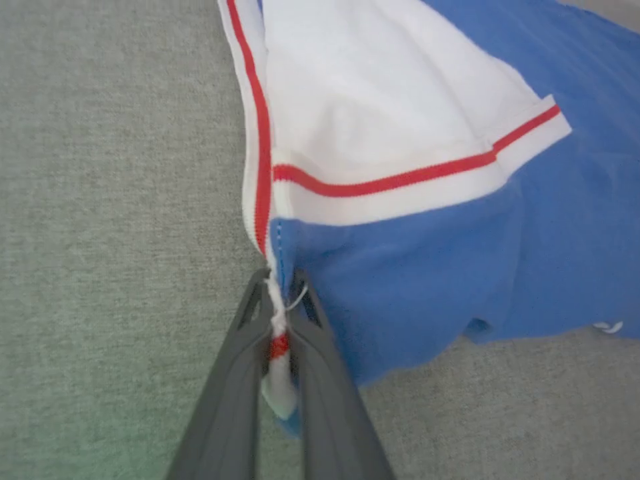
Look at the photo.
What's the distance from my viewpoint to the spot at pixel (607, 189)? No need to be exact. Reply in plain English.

0.17 m from the camera.

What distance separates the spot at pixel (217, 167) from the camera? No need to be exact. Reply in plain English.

I'd say 0.12 m.

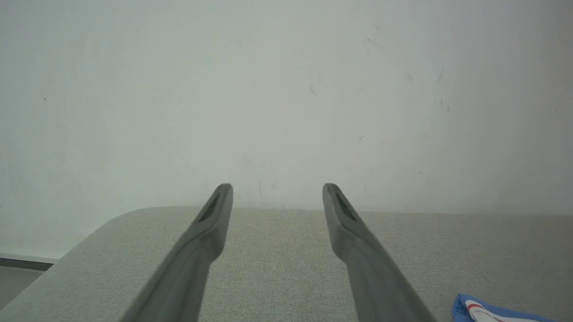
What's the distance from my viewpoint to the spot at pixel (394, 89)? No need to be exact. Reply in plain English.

0.49 m from the camera.

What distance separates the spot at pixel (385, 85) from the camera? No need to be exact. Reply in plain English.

I'd say 0.49 m.

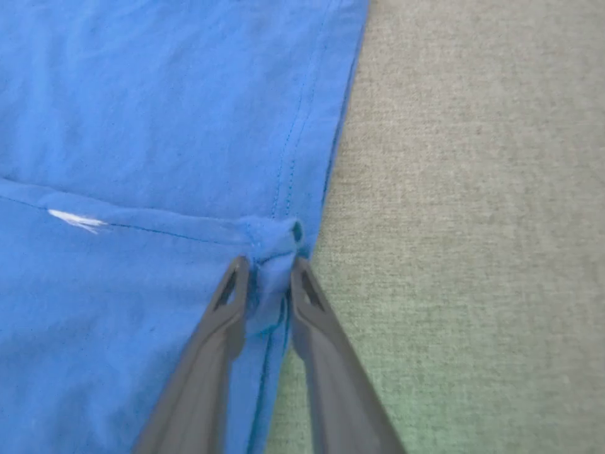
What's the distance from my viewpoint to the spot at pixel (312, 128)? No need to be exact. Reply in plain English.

0.12 m from the camera.

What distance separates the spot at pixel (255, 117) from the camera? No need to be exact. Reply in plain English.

I'd say 0.12 m.

